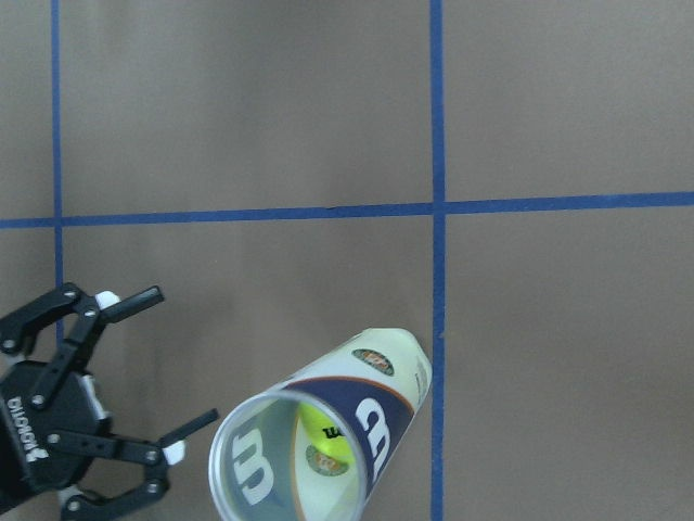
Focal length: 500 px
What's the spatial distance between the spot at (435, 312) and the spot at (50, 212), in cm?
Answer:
42.1 centimeters
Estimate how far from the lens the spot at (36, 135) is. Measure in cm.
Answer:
53.8 centimeters
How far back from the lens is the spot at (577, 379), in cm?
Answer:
38.1 centimeters
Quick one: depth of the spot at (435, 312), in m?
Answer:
0.412 meters
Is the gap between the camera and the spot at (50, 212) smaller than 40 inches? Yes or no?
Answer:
Yes
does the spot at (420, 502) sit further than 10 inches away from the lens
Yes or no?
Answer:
Yes
